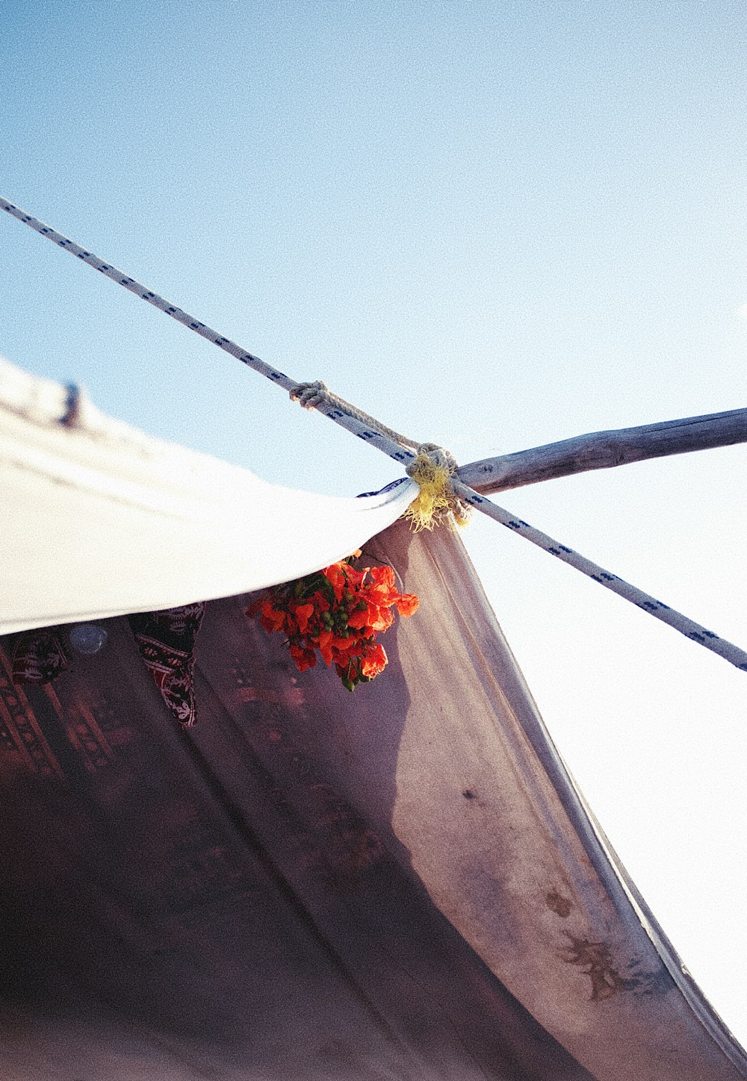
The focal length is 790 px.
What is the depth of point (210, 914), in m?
0.804
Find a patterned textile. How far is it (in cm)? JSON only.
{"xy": [171, 653], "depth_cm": 76.4}
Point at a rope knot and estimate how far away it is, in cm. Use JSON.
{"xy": [435, 490], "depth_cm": 79.2}
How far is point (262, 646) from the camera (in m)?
0.832
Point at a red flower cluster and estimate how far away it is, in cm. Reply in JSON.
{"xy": [335, 618], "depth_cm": 74.5}
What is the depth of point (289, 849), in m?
0.816
